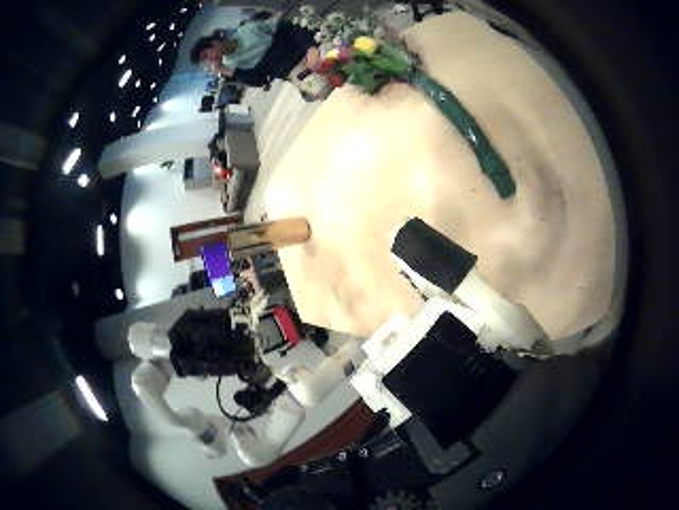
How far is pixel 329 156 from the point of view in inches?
17.65

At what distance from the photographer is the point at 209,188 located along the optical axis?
338.7 cm

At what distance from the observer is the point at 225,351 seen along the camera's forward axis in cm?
20.7

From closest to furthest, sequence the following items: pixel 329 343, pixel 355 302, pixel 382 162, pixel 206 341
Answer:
pixel 206 341, pixel 382 162, pixel 355 302, pixel 329 343

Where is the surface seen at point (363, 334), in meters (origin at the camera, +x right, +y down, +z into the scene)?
(0.097, 0.280, 0.497)

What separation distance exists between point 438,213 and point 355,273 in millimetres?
276

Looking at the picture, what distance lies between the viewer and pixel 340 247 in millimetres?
494

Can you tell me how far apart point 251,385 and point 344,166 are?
56.2 cm

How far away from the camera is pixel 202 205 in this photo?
10.605 ft

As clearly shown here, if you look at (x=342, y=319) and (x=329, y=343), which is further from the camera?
(x=329, y=343)

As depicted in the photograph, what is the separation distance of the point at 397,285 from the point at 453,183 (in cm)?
25.7

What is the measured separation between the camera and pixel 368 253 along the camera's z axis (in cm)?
42.4

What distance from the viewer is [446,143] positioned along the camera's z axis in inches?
8.96

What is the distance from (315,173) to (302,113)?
1.59 meters

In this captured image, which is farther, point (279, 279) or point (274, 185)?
point (279, 279)

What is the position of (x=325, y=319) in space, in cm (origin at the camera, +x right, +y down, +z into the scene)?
(-3.9, 29.2, 65.0)

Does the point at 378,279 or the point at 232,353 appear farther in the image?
the point at 378,279

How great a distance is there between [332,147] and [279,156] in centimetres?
194.4

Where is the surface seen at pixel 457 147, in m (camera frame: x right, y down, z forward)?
(0.226, -0.190, 0.216)

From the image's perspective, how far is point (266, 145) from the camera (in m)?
2.17

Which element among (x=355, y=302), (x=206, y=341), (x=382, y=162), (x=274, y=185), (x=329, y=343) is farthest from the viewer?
(x=329, y=343)

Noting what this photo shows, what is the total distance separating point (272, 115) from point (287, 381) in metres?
2.95

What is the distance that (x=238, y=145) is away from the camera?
225.4cm
